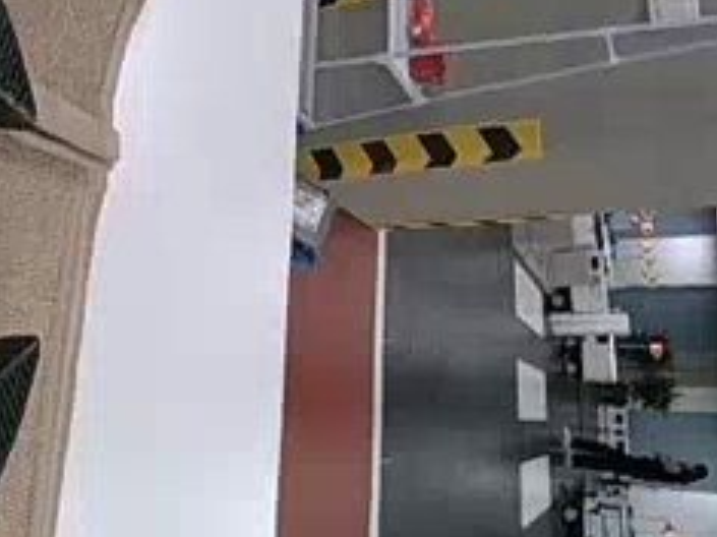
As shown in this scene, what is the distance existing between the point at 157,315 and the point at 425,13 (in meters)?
1.806

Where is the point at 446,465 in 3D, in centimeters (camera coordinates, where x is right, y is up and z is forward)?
(50.5, -116.5, 410.9)

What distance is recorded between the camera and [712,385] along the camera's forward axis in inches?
484.17

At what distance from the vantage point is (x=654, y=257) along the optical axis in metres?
12.434

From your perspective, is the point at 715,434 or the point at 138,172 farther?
the point at 715,434

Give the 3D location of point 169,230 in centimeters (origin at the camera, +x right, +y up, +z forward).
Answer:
(-10.1, 2.0, 34.2)

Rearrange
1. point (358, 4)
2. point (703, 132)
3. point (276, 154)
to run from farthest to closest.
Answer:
point (358, 4)
point (703, 132)
point (276, 154)

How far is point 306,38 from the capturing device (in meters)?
2.218

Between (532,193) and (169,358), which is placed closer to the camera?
(169,358)

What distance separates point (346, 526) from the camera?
2.729 metres

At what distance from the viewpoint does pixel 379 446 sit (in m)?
3.106

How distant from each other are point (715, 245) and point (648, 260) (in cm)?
106.2

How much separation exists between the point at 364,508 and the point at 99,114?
9.395 feet

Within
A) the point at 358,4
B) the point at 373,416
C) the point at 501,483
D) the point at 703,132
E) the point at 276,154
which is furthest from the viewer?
the point at 501,483

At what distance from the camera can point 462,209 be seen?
8.531 ft

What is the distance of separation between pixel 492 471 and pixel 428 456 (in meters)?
1.596

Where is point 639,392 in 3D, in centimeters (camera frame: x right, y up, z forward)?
(491.5, -217.2, 1260.3)

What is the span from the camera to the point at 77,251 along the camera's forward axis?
0.265m

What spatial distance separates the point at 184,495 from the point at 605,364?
1037.3 cm

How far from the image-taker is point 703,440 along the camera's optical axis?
1220.6 centimetres

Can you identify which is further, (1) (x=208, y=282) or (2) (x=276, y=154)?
(2) (x=276, y=154)

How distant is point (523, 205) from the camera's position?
2554mm

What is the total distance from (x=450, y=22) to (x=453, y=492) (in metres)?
2.950
